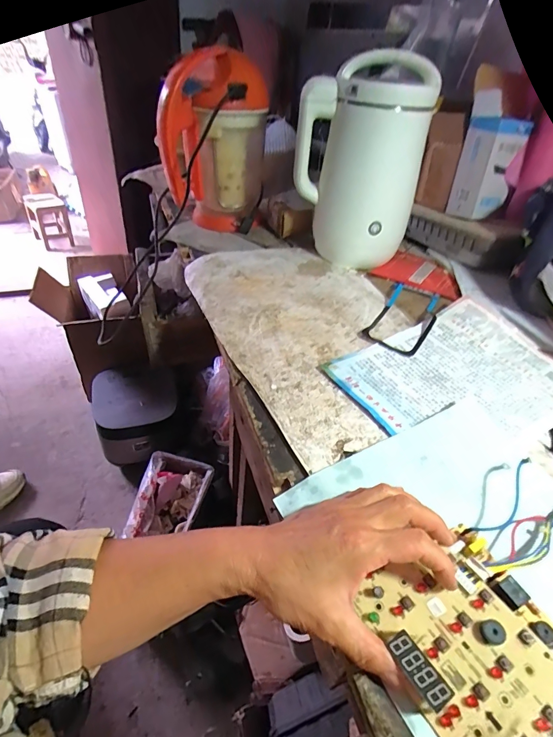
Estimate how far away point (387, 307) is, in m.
0.561
